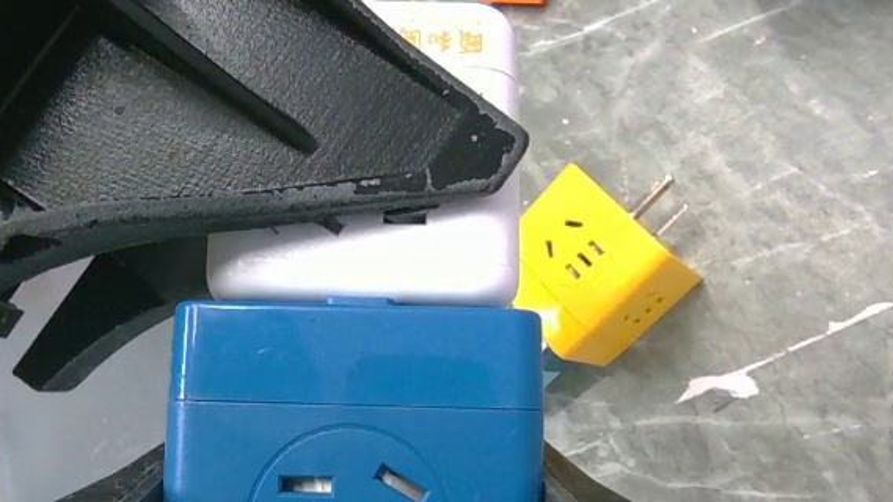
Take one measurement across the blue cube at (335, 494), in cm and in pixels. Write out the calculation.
Real span ≈ 5.7 cm
Opposite edges: (166, 490), (541, 501)
Span in pixels = sqrt((541 - 166)^2 + (501 - 490)^2) = 375 px
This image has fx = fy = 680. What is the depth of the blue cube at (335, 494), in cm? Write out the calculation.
Depth = focal length * real span / span in pixels = 680 * 5.7 / 375 = 10.3 cm
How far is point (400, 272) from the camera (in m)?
0.114
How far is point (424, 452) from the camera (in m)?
0.103
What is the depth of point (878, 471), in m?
0.257
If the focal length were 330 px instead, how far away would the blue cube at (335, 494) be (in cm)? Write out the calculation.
Depth = focal length * real span / span in pixels = 330 * 5.7 / 375 = 5.0 cm
